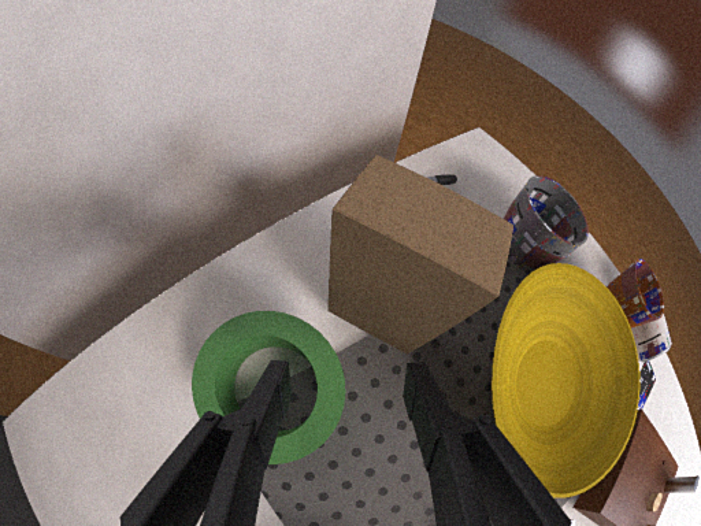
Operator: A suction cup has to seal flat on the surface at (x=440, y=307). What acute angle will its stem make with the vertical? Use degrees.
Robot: 90 degrees
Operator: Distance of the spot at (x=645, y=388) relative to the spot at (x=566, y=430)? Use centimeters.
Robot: 24.2 cm
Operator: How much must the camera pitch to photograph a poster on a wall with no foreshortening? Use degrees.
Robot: 62 degrees
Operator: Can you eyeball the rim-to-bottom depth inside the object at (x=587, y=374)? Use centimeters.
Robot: 5.7 cm
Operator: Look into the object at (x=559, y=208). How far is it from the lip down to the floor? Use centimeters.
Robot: 7.2 cm
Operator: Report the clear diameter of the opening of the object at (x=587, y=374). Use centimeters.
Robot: 22.4 cm
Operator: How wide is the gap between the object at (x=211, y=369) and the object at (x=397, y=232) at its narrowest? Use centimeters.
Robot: 2.8 cm
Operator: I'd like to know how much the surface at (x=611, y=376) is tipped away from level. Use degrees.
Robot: 41 degrees
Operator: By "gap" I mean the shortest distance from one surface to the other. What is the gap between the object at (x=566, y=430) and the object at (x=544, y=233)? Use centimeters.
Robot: 1.4 cm
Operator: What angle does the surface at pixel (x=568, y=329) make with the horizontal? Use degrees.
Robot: 36 degrees
